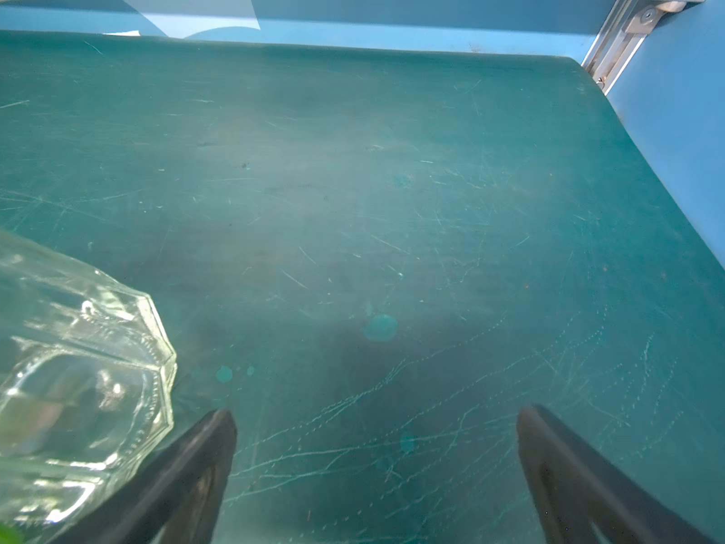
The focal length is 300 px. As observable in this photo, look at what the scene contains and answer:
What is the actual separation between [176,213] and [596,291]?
293 millimetres

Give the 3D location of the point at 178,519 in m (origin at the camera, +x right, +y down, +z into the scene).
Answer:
(-0.050, 0.063, 0.088)

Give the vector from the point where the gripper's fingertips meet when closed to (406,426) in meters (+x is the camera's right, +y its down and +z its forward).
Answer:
(0.020, 0.027, 0.062)

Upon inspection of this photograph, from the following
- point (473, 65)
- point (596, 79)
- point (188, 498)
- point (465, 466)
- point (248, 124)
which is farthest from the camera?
point (596, 79)

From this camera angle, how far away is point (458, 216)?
8.90 inches

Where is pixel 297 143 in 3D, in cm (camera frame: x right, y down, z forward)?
(-5.5, -10.3, 25.7)

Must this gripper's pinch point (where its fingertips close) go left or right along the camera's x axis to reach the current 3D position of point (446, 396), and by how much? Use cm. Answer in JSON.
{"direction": "right", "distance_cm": 4.3}

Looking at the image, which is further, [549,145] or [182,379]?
[549,145]

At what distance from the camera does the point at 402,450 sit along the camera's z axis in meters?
0.154

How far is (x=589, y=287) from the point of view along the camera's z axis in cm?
20.1

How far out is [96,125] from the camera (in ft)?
0.848

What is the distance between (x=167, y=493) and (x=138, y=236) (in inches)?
7.06

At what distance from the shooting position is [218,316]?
0.600 feet

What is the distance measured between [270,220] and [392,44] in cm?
27.9

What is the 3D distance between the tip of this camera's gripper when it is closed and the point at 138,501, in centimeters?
5.9

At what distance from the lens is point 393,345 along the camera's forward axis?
7.02 inches

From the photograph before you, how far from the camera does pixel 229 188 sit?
9.05 inches

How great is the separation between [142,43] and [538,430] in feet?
1.542

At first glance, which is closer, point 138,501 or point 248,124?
point 138,501

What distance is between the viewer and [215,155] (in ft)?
0.809

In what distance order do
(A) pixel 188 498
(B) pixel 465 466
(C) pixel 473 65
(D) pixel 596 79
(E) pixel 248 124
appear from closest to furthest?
(A) pixel 188 498 < (B) pixel 465 466 < (E) pixel 248 124 < (C) pixel 473 65 < (D) pixel 596 79

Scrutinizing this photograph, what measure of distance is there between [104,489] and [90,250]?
0.135 metres

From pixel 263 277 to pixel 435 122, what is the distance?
0.674 ft

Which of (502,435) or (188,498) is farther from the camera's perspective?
(502,435)

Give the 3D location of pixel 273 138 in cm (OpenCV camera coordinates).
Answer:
(-7.6, -10.7, 25.9)

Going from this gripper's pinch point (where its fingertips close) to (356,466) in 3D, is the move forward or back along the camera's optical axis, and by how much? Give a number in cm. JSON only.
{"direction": "forward", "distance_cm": 5.3}

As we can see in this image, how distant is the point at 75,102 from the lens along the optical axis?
0.273 metres
